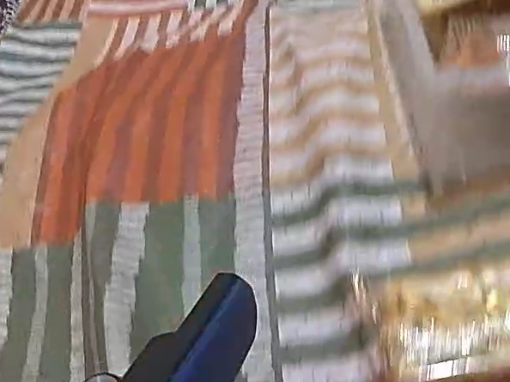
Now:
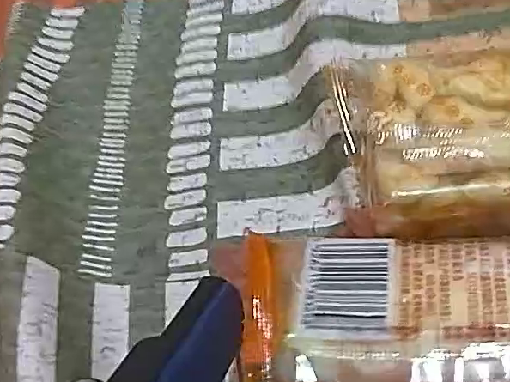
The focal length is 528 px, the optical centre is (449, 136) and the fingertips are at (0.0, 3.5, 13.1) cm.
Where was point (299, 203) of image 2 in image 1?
[340, 366]
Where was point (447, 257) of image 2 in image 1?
out of view
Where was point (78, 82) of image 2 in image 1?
[157, 273]
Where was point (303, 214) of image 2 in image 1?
[344, 374]
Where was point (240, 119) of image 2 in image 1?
[290, 302]
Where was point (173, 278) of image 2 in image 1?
out of view
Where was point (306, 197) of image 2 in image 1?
[345, 361]
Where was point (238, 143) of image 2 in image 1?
[290, 321]
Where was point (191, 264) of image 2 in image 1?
out of view
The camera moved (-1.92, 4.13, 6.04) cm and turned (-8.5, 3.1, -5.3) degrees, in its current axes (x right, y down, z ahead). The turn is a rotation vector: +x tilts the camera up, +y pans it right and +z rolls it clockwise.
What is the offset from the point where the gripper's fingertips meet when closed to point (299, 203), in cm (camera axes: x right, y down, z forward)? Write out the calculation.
Same point in image 1: (340, 366)
Lens distortion: too large to triangulate
Depth ≈ 15.4 cm
Right of the camera = (x - centre x) * depth / focal length = (299 - 449) * 15.4 / 528 = -4.4 cm
Down from the camera = (y - centre y) * depth / focal length = (203 - 136) * 15.4 / 528 = 2.0 cm
From the fingertips = (right, down, depth) - fingertips = (-4.4, 2.0, 15.4) - (0.0, 3.5, 13.1) = (-4.4, -1.5, 2.3) cm
Would closing now pinch that exact spot? no
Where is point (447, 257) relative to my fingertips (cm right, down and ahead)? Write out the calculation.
Same point in image 1: out of view, so can't triangulate
Depth ≈ 11.2 cm
Right of the camera = (x - centre x) * depth / focal length = (447 - 449) * 11.2 / 528 = 0.0 cm
Down from the camera = (y - centre y) * depth / focal length = (257 - 136) * 11.2 / 528 = 2.6 cm
From the fingertips = (right, down, depth) - fingertips = (0.0, 2.6, 11.2) - (0.0, 3.5, 13.1) = (0.0, -0.9, -1.9) cm
Would closing now pinch that exact spot? maybe
